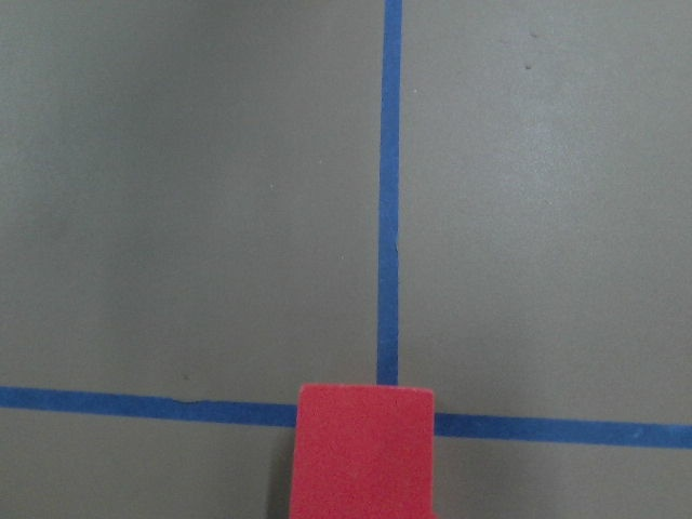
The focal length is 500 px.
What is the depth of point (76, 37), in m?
0.302
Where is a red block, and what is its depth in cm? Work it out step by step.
Pixel: (363, 437)
Edges: (294, 451), (431, 451)
Span in pixels = 431 - 294 = 137 px
True span: about 5.1 cm
Depth = focal length * true span / span in pixels = 500 * 5.1 / 137 = 18.6 cm
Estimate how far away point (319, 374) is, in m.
0.236
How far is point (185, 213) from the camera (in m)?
0.264
